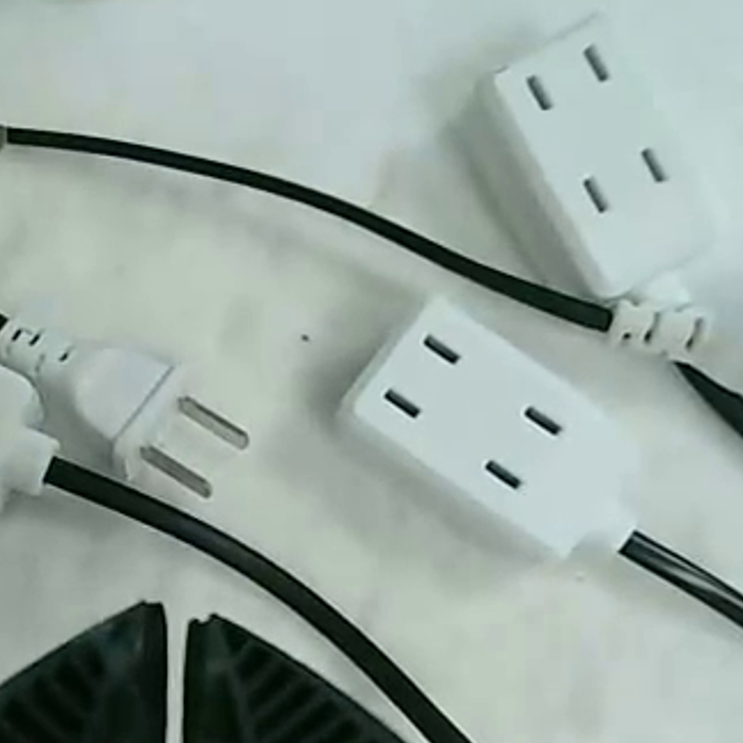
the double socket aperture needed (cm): 3.0
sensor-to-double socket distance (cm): 18.8
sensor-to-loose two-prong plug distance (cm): 20.4
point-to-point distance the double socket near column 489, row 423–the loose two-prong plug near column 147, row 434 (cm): 6.5
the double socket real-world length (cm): 5.7
